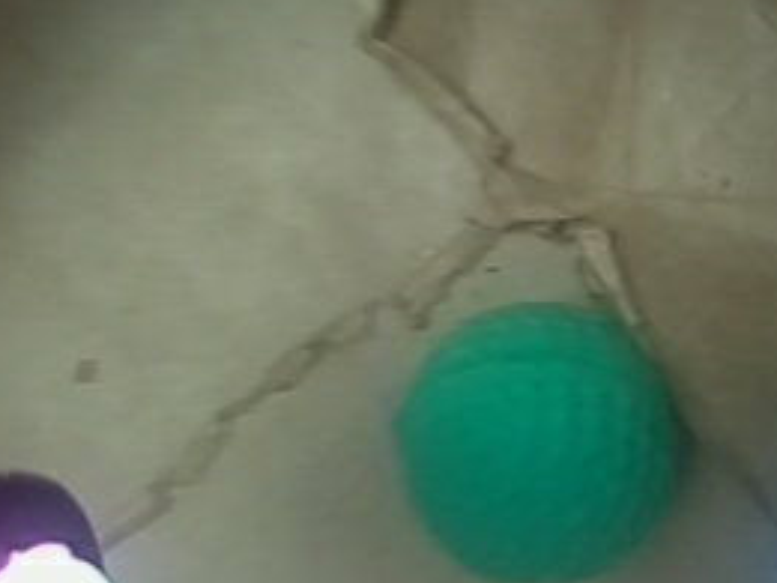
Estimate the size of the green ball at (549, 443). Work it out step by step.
Physical size ≈ 3.9 cm
Opposite edges: (398, 443), (676, 443)
Size in the image = 676 - 398 = 278 px
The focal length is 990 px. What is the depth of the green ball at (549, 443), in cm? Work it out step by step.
Distance = focal length · physical size / size in the image = 990 · 3.9 / 278 = 13.9 cm
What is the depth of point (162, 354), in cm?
16.5
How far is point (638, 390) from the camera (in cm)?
13.5
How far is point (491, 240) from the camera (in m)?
0.16
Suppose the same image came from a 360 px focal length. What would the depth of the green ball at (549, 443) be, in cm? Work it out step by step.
Distance = focal length · physical size / size in the image = 360 · 3.9 / 278 = 5.1 cm
